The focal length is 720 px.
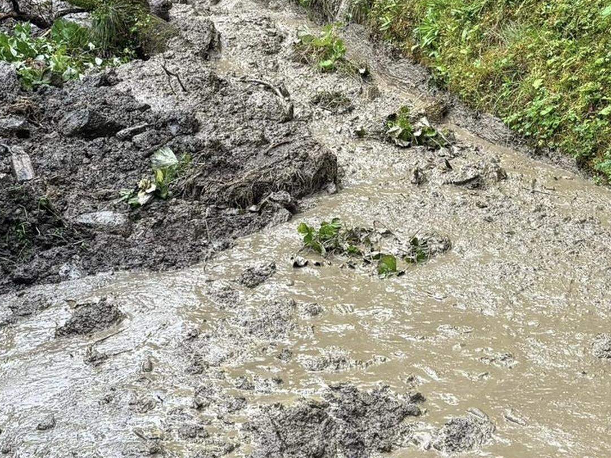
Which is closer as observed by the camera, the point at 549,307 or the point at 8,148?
the point at 549,307

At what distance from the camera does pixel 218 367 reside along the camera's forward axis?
13.9 feet

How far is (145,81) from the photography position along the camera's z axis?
335 inches

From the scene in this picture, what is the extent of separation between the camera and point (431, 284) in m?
5.11

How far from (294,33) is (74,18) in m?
3.43

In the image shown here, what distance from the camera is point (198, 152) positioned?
7213 millimetres

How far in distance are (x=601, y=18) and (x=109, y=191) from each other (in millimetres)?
4981

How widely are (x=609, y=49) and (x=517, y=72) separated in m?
0.99

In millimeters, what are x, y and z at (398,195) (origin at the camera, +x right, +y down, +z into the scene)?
(840, -305, 6513)

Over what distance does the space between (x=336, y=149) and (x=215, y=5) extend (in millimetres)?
7089

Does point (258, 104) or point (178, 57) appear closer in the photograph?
point (258, 104)

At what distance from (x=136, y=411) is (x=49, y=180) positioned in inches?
140

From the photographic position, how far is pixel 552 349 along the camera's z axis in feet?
14.3

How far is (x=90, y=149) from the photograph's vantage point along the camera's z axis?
7.30 metres

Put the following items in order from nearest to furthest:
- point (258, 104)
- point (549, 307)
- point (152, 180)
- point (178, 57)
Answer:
point (549, 307)
point (152, 180)
point (258, 104)
point (178, 57)

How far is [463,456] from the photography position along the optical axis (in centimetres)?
352

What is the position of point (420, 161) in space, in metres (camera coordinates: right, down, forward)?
(1.13, -0.67, 7.11)

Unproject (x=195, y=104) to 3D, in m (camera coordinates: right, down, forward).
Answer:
(-1.23, -1.40, 8.07)

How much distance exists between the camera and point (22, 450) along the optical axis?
142 inches

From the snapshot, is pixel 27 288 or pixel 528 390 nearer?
pixel 528 390

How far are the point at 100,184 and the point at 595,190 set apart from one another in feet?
14.8

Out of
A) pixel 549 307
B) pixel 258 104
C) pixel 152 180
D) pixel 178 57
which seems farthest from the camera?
pixel 178 57

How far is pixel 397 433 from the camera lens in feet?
12.1
